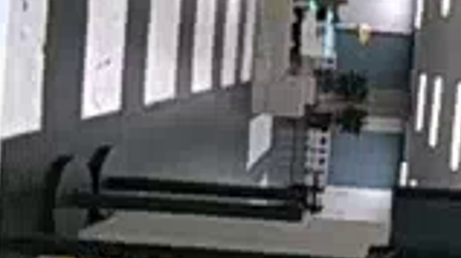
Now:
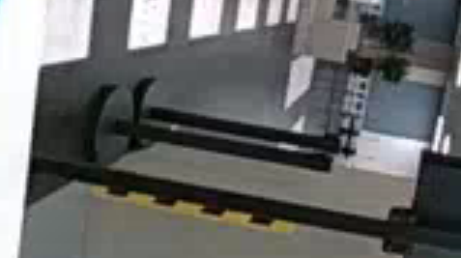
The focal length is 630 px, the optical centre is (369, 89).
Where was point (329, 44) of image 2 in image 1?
[286, 101]
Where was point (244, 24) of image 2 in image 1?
[200, 86]
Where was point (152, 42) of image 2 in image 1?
[106, 109]
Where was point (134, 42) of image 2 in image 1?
[88, 110]
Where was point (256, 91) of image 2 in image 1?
[217, 153]
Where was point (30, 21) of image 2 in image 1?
out of view
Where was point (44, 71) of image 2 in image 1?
out of view
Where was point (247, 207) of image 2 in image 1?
out of view
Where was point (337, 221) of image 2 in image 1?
out of view
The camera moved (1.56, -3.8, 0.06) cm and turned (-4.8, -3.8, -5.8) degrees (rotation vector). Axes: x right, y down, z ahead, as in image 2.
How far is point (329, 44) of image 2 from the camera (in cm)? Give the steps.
Match in image 1: (286, 101)
Lens distortion: small
Without the rotation = (286, 101) rotated by (4.8, 3.8, 5.8) degrees = (330, 42)
Shift in y = 42 - 44 = -2 px, too small to triangulate
Estimated depth ≈ 665.1 cm
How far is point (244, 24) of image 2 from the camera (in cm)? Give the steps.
Match in image 1: (200, 86)
Lens distortion: small
Without the rotation = (200, 86) rotated by (4.8, 3.8, 5.8) degrees = (247, 19)
Shift in y = 19 - 24 = -5 px, too small to triangulate
Estimated depth ≈ 410.1 cm
